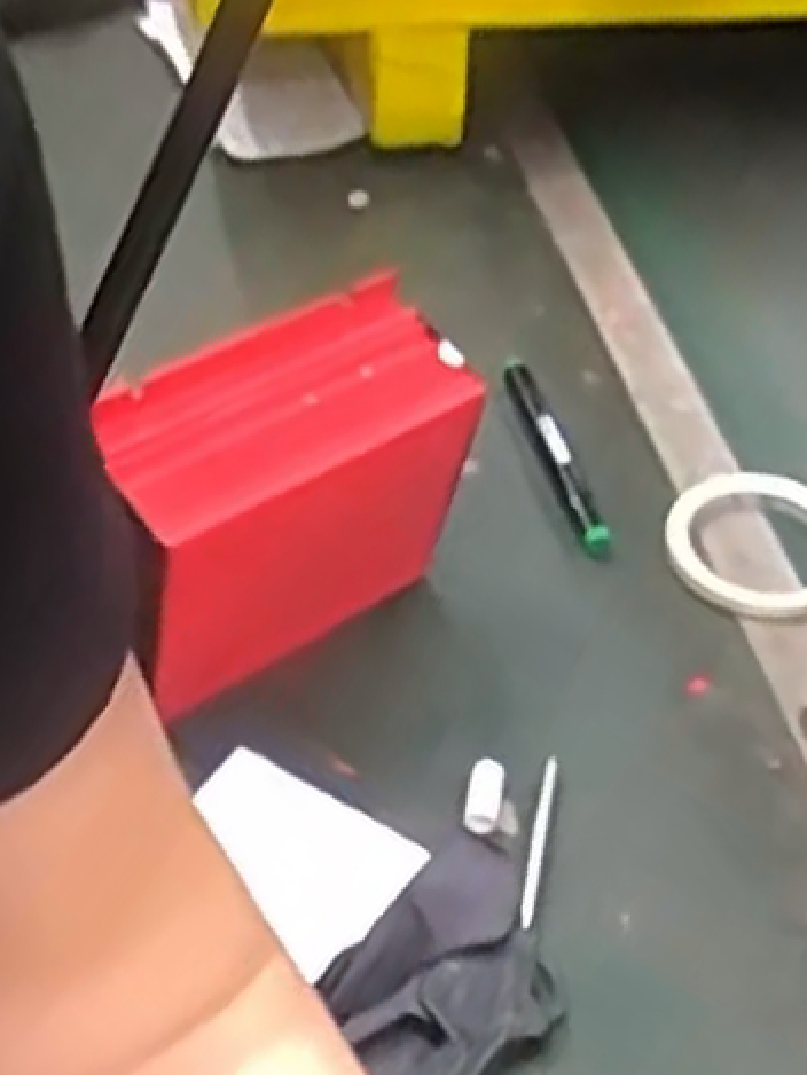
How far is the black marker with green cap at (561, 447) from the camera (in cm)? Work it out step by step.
Edge pixels: (512, 360), (603, 556)
Actual size ≈ 11.8 cm
Apparent size = √((603 - 512)² + (556 - 360)²) = 216 px
Focal length ≈ 1680 px
Depth = focal length × actual size / apparent size = 1680 × 11.8 / 216 = 91.8 cm
